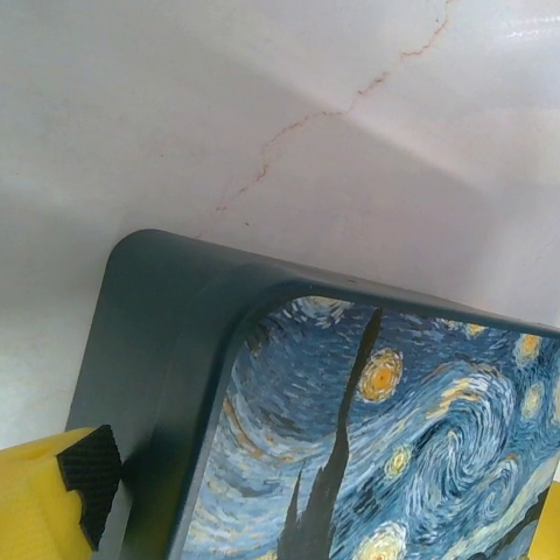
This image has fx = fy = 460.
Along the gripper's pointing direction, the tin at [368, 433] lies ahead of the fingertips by 8 mm.
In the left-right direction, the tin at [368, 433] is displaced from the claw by 6 mm to the right.
